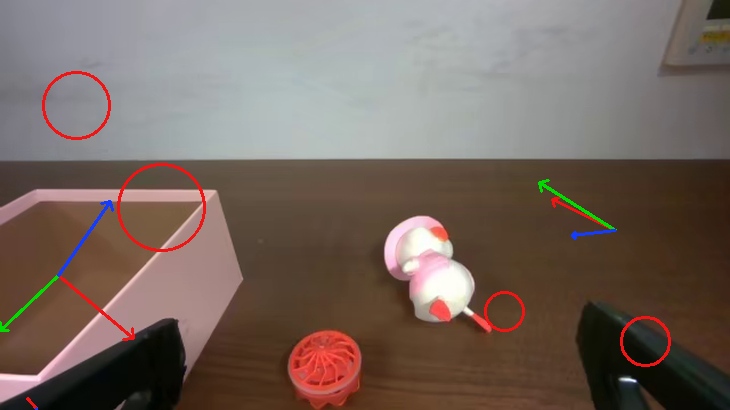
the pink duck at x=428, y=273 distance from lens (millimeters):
302
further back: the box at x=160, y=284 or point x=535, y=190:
point x=535, y=190
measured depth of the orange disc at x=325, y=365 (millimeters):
255
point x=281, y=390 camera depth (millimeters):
269
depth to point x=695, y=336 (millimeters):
290
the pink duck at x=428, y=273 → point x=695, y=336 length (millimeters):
215
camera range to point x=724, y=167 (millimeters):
538
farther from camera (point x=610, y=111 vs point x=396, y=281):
point x=610, y=111
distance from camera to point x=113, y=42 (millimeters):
591
